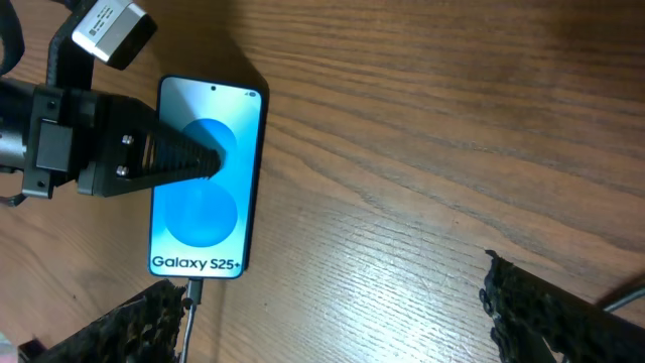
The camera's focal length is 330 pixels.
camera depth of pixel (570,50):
0.160m
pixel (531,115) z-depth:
0.170m
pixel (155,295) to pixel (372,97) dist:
0.170m
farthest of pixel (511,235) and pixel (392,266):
pixel (392,266)
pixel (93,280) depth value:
0.413m
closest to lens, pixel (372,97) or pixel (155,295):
pixel (155,295)
